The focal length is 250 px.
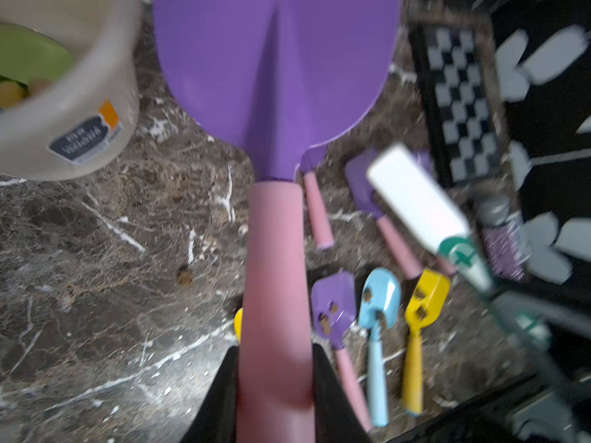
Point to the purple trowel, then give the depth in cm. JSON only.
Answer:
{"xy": [275, 77], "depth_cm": 7.5}

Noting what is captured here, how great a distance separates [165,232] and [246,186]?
0.383 feet

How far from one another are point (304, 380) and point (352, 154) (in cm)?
38.4

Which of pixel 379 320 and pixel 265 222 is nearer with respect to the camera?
pixel 265 222

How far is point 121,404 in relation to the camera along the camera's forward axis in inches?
2.55

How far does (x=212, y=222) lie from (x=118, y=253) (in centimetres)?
11.2

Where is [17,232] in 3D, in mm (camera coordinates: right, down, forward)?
(-291, 11, 230)

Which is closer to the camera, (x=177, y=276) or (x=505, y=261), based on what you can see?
(x=177, y=276)

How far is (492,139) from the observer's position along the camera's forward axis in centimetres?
51.8

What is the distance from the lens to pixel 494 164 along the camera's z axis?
51.6 cm

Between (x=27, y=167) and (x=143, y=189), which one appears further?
(x=143, y=189)

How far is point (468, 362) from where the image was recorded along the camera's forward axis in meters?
0.493

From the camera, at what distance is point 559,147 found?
1.903ft

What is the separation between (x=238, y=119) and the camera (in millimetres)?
79

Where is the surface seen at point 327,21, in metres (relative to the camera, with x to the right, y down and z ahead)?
(0.009, -0.057, 0.075)

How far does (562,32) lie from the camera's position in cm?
55.4

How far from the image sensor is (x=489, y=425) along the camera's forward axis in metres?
0.462

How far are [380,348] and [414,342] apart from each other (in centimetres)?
7.0
